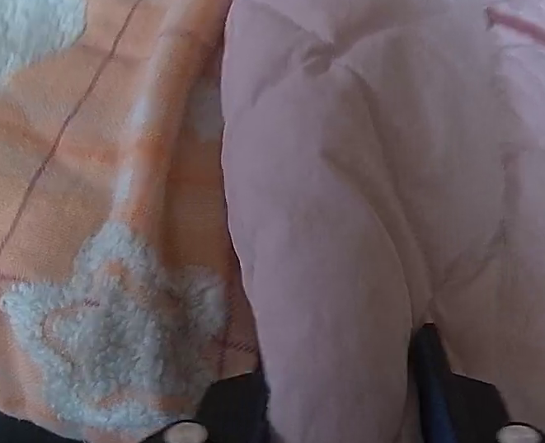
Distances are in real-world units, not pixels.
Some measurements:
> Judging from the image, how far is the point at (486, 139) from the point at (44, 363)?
14.2 centimetres
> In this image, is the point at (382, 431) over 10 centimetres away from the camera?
nope
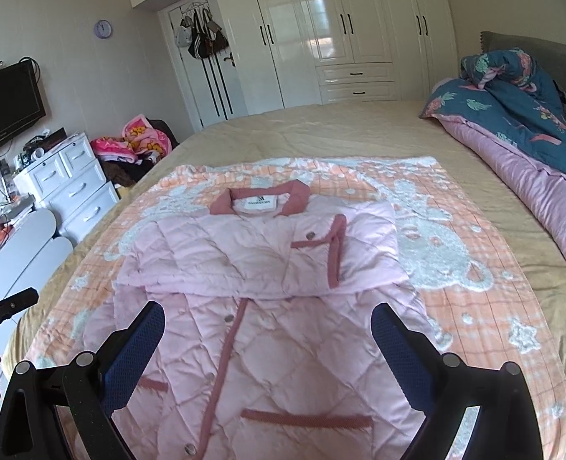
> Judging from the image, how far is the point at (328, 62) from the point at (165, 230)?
244.4 centimetres
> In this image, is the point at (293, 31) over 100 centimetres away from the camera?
yep
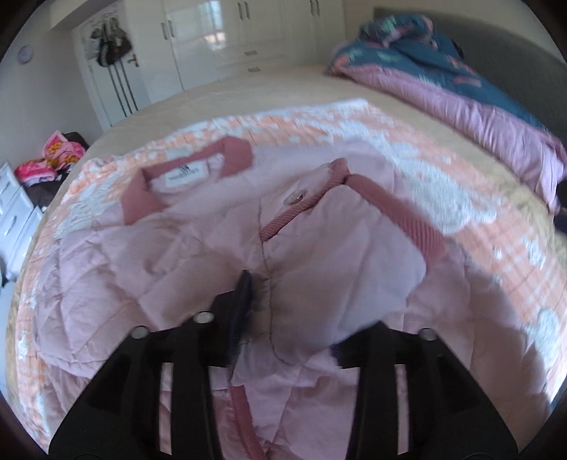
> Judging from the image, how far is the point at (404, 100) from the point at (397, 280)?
81.9 centimetres
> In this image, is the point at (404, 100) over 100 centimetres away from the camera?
nope
